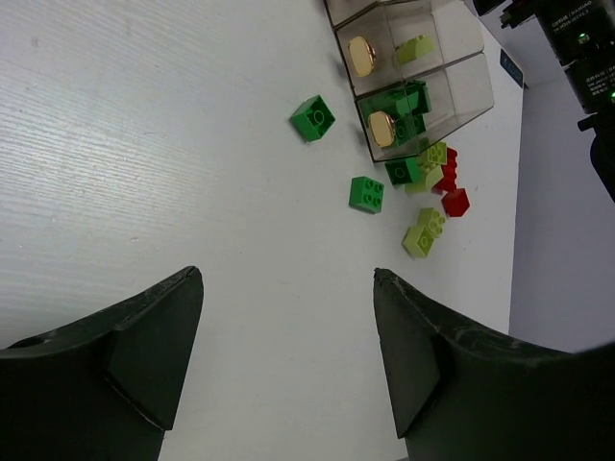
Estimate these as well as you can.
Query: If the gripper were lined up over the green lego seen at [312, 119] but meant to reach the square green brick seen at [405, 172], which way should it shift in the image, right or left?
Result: right
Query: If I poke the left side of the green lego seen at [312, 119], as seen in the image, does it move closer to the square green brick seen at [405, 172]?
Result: yes
